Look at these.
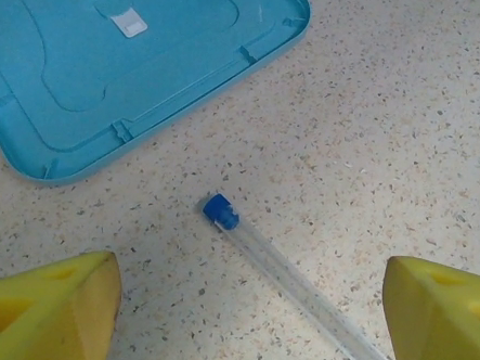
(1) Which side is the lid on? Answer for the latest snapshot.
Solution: left
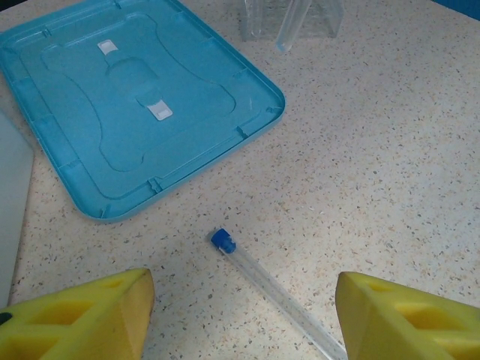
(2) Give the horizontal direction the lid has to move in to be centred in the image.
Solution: right
